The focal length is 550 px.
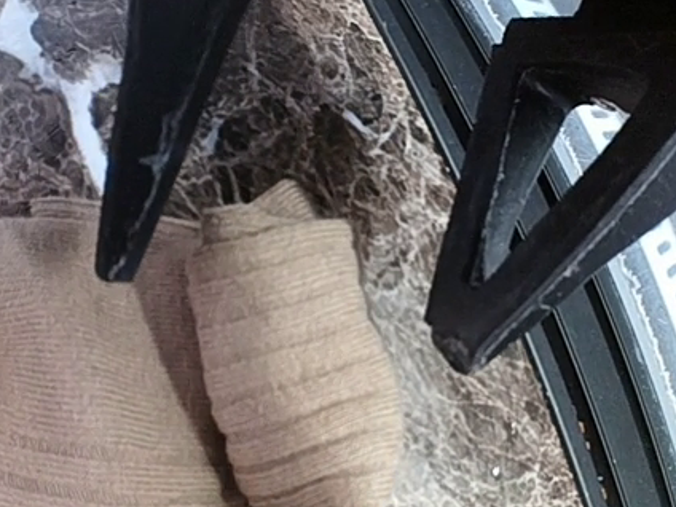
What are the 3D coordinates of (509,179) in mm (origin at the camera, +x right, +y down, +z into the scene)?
(29, -12, 89)

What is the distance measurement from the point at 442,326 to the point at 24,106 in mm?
98

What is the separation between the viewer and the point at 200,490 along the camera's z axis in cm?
8.7

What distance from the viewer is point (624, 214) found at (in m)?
0.063

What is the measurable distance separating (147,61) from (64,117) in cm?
7.0

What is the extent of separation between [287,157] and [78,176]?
2.01 inches

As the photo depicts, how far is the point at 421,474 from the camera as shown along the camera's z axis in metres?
0.120

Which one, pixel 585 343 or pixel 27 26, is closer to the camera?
pixel 27 26

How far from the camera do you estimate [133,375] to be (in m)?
0.089

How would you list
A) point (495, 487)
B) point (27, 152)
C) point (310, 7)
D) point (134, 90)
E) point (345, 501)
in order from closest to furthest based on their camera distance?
point (134, 90) → point (345, 501) → point (27, 152) → point (495, 487) → point (310, 7)

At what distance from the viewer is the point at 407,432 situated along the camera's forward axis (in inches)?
4.81

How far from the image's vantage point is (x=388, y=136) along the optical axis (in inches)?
6.05

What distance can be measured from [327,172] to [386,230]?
0.83 inches

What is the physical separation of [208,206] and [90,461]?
2.37 inches

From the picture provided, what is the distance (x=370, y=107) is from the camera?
0.507 feet

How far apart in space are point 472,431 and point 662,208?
0.085 m

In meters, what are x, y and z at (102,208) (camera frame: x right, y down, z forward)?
(-0.030, -0.006, 0.065)

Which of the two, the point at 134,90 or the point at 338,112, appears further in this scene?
the point at 338,112

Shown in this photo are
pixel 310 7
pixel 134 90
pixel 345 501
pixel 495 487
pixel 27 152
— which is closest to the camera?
pixel 134 90

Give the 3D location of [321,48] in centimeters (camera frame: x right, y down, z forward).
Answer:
(-0.5, -6.0, 15.4)

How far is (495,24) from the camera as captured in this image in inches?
7.95

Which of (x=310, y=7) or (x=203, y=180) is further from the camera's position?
(x=310, y=7)

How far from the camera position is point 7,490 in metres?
0.071
